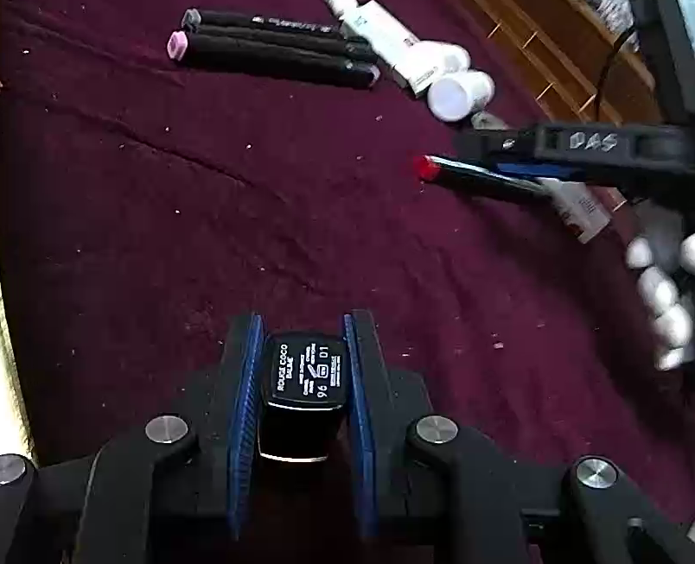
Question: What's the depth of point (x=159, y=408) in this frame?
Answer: 14.9 cm

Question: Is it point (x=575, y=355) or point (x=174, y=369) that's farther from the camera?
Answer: Point (x=575, y=355)

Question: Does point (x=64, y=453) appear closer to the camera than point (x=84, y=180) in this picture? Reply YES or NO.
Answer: YES

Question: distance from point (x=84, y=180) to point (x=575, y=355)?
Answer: 27.5 cm

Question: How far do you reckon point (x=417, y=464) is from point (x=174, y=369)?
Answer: 10.0 cm

